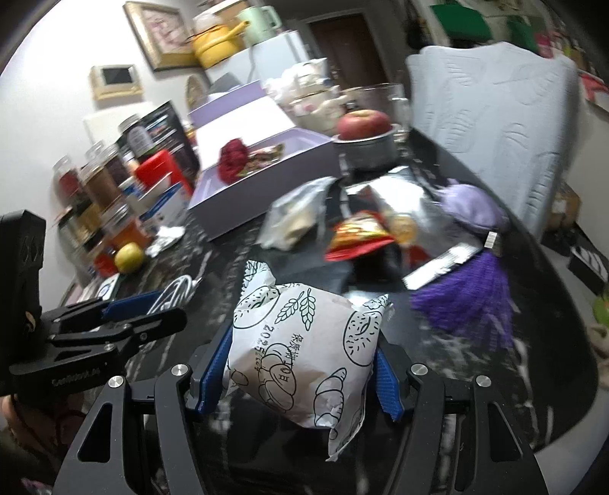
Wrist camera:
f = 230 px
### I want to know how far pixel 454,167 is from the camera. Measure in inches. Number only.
9.8

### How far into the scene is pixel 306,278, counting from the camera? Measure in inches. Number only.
8.0

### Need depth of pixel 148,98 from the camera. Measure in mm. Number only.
598

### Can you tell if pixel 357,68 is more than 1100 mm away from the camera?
Yes.

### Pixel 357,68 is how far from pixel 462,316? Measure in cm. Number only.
402.9

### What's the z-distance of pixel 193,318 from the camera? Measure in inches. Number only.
8.5

